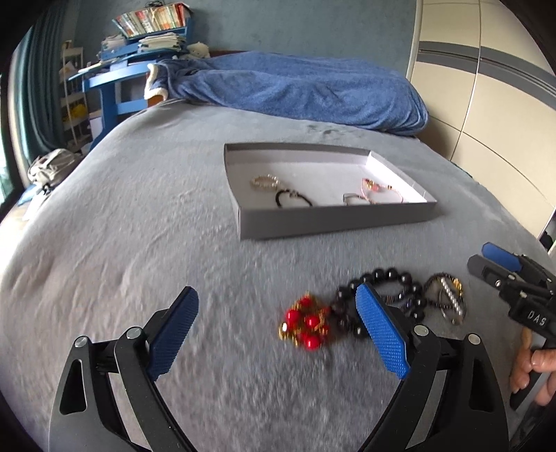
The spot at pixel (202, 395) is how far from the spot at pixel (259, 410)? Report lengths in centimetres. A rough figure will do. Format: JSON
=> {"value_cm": 4}
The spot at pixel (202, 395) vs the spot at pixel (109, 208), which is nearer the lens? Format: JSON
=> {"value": "spot at pixel (202, 395)"}
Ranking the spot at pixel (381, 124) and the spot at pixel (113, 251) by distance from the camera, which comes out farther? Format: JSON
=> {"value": "spot at pixel (381, 124)"}
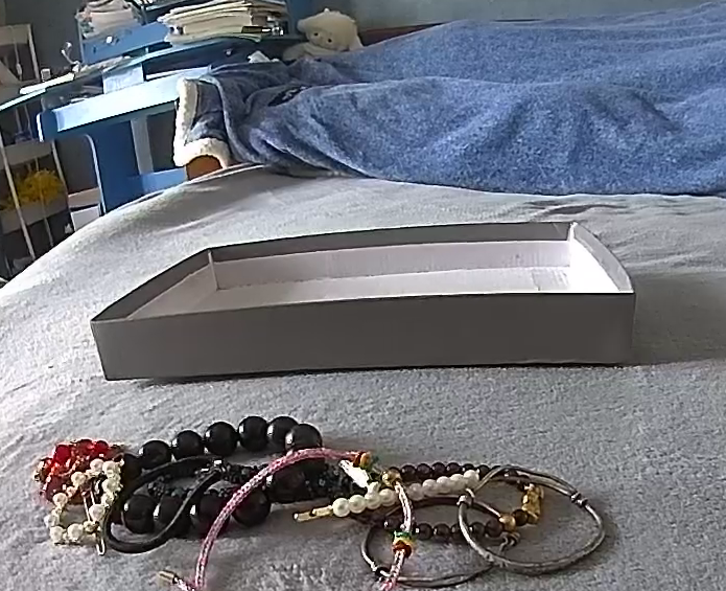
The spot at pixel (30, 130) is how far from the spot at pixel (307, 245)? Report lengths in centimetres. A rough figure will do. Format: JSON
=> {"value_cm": 210}
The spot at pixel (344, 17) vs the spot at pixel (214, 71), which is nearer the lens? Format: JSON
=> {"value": "spot at pixel (214, 71)"}
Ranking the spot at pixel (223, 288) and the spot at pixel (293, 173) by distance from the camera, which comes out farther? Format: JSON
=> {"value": "spot at pixel (293, 173)"}
